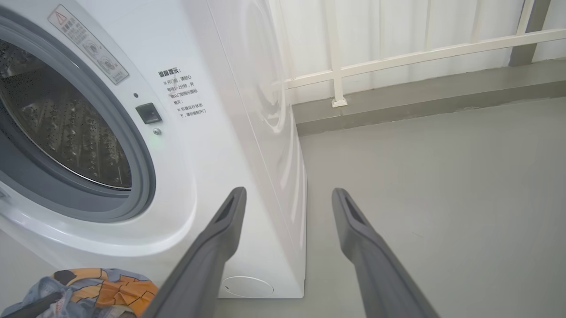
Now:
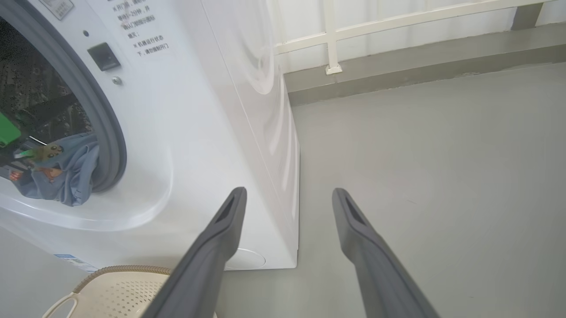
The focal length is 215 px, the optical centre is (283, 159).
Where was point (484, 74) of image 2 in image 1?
[484, 109]
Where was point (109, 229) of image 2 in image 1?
[128, 255]
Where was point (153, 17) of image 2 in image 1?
[196, 90]
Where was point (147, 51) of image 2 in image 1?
[188, 114]
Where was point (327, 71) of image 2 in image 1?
[333, 104]
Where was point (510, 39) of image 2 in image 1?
[508, 75]
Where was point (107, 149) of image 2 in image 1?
[139, 184]
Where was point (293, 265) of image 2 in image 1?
[301, 294]
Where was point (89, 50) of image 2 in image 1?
[137, 108]
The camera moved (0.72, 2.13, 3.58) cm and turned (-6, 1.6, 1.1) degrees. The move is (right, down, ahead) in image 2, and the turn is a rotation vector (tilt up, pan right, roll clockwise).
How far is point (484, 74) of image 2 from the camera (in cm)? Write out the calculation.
Same point in image 1: (484, 109)
Lens distortion: too large to triangulate
Depth ≈ 74.0 cm
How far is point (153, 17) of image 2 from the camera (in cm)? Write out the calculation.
Same point in image 1: (196, 90)
Lens distortion: too large to triangulate
Depth ≈ 14.8 cm
